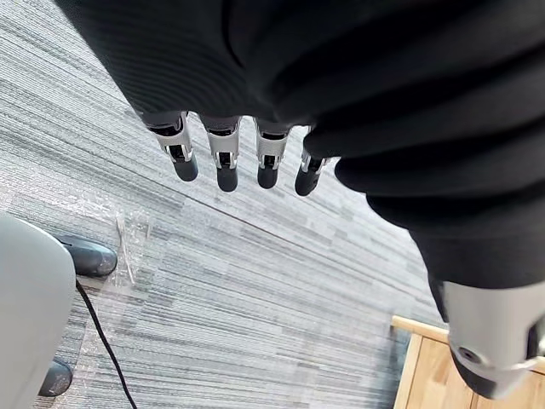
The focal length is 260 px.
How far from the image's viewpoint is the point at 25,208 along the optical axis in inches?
18.63

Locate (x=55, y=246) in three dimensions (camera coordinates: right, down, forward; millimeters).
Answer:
(-183, 28, 211)

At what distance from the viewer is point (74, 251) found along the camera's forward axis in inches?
18.79

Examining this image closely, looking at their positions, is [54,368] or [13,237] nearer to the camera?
[13,237]

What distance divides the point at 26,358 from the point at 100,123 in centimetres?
47.5

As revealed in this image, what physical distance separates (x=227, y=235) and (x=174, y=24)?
0.631 m

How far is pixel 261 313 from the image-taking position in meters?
0.717

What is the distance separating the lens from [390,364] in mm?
988

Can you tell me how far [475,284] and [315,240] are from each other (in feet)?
2.398

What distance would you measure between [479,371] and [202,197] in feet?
1.947

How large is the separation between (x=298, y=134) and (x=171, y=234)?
0.453 metres

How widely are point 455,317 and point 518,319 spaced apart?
20mm

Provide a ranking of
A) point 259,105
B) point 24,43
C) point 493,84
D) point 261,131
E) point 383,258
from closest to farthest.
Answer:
point 493,84 → point 259,105 → point 261,131 → point 24,43 → point 383,258

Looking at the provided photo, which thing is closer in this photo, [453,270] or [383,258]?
[453,270]

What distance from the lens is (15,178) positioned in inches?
18.30

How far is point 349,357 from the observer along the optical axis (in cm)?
88.4

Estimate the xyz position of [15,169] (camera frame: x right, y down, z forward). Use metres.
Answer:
(-0.478, -0.078, 0.464)

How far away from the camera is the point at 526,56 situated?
0.039 m

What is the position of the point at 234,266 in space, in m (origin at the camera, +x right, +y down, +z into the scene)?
(-0.118, 0.140, 0.675)

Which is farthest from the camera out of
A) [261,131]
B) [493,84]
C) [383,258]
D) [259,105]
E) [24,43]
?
[383,258]

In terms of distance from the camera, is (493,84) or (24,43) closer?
(493,84)

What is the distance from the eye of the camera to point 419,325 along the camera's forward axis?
889 millimetres

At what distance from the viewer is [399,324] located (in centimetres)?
95.3
